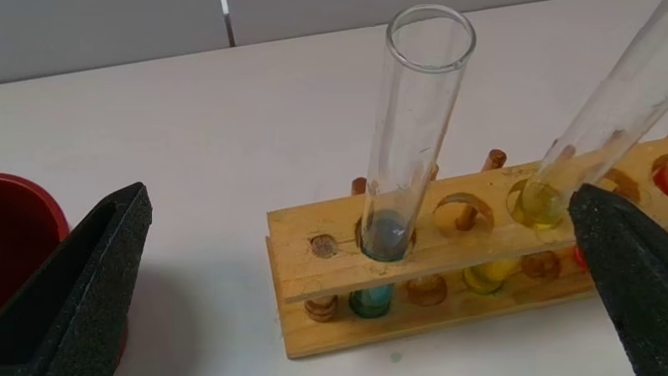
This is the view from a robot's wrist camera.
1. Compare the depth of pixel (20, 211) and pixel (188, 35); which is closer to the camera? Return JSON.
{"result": "pixel (20, 211)"}
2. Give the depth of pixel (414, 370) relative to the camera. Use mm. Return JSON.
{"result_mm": 261}
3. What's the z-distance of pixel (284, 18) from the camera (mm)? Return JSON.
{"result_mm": 369}
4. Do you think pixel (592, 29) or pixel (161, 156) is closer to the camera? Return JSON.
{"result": "pixel (161, 156)"}
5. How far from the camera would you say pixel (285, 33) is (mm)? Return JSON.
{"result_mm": 380}
